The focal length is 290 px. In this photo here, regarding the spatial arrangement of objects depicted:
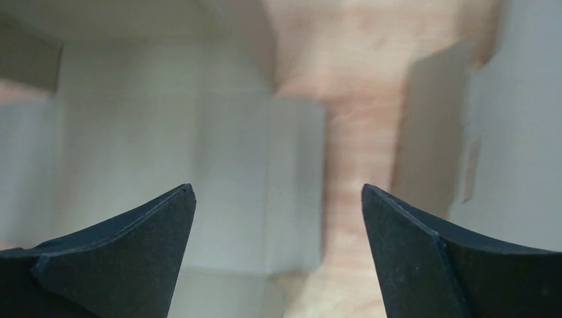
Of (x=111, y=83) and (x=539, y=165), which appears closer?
(x=539, y=165)

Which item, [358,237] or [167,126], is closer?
[358,237]

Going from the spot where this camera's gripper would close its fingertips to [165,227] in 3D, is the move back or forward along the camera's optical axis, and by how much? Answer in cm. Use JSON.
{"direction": "back", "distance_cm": 4.5}

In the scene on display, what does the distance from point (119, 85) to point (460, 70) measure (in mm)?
327

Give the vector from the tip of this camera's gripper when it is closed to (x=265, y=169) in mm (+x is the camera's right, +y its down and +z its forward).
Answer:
(-7, -5, 136)

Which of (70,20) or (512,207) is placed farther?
(70,20)

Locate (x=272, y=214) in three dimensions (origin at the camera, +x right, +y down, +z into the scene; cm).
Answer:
(-0.6, 5.7, 28.3)

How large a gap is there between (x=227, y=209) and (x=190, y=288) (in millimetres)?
92

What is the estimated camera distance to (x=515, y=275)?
0.049 meters

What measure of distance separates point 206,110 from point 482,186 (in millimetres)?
273

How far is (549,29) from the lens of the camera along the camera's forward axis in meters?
0.248

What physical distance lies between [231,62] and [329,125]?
120 millimetres

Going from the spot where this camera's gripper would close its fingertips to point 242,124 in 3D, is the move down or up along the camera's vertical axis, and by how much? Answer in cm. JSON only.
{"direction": "up", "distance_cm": 5.2}

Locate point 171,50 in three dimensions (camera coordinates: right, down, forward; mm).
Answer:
(-114, -115, 305)

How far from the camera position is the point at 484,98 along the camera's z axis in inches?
10.04

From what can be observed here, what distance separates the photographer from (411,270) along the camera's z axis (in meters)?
0.085

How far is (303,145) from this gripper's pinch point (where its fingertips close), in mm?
138

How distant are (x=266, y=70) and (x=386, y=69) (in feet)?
0.382

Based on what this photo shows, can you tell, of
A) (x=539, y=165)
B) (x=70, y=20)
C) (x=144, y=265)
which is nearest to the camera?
(x=144, y=265)

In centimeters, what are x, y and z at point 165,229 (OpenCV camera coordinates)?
(-4.1, 2.7, 10.4)

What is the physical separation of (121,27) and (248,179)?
218 millimetres

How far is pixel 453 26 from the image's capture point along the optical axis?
0.856ft

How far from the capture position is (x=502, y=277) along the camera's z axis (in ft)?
0.167

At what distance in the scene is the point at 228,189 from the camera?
0.954 feet

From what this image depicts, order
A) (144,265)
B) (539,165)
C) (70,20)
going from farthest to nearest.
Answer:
(70,20), (539,165), (144,265)

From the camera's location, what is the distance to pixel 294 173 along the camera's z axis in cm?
28.1

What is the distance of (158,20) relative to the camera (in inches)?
12.07
